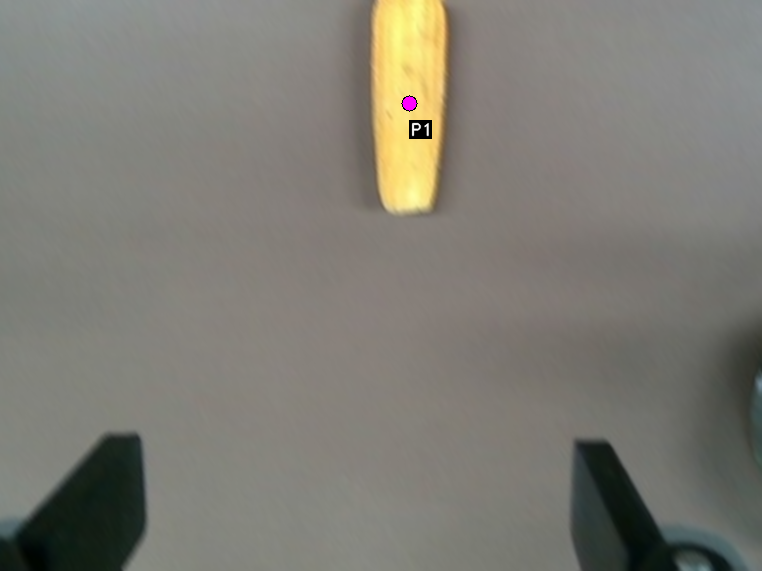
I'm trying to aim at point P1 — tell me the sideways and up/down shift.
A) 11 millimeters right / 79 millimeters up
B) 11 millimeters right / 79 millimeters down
A
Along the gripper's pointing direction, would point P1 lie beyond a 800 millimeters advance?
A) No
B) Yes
A
